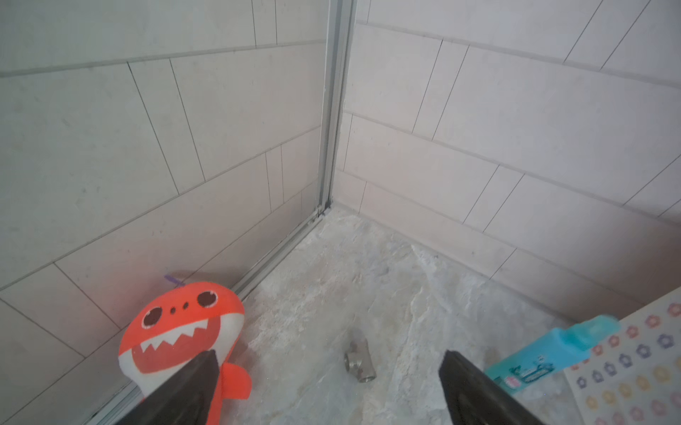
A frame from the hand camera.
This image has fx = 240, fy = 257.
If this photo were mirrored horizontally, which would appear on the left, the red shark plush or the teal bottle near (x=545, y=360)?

the teal bottle

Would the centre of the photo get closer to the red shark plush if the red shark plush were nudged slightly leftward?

no

